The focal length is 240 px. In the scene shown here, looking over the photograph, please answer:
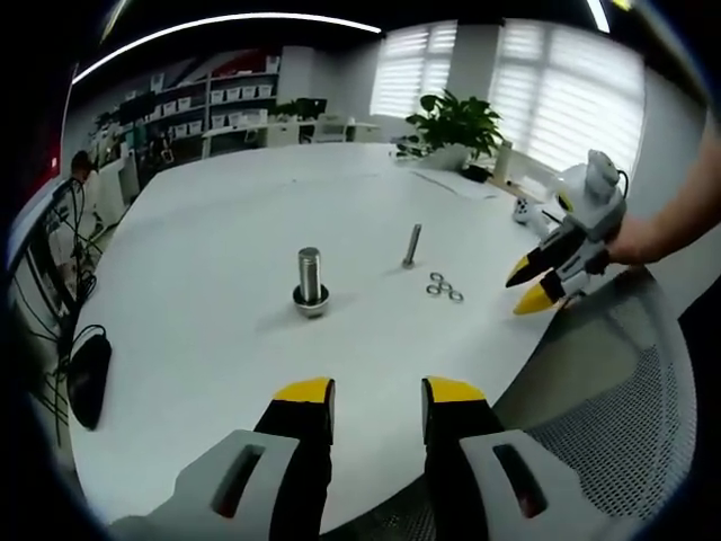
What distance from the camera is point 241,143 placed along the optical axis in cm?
344.1

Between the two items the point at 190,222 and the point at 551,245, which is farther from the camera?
the point at 190,222

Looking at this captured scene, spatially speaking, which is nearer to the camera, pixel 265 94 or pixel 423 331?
pixel 423 331

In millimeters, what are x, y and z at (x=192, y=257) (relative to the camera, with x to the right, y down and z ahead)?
(-262, -24, 268)

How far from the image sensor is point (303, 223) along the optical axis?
37.4 centimetres

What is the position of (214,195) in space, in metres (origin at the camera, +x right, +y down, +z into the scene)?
(-0.373, -0.184, 0.443)

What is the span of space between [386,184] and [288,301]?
1.528 feet

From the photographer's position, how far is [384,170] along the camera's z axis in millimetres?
721

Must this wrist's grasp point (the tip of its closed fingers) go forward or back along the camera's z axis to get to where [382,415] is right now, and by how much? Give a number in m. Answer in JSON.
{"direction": "forward", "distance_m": 0.037}

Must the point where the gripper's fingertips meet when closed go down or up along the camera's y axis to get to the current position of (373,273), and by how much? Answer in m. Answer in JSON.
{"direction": "up", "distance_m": 0.052}

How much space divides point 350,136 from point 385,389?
10.420ft

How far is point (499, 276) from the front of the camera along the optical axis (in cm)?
33.3

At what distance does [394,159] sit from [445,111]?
314 mm

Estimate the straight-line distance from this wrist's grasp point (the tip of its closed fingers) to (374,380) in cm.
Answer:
7.2

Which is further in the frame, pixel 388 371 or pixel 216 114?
pixel 216 114

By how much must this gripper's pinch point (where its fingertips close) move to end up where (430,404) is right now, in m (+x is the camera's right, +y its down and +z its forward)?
(0.025, 0.001, -0.041)

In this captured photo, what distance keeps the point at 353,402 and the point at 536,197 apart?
1.208m

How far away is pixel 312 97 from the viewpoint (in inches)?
145.49

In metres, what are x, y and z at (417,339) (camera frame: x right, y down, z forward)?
(0.042, 0.064, 0.225)

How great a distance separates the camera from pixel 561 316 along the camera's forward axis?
27.6 cm

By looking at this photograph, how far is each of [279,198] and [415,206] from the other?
0.286 m

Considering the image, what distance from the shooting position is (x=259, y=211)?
395mm

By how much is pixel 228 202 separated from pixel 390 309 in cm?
41.0

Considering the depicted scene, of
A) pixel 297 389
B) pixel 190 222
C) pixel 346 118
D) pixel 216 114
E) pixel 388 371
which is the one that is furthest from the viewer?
pixel 216 114

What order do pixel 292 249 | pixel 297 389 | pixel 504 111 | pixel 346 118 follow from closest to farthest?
pixel 297 389 → pixel 292 249 → pixel 504 111 → pixel 346 118

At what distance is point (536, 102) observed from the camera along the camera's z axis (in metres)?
1.450

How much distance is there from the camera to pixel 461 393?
0.087 metres
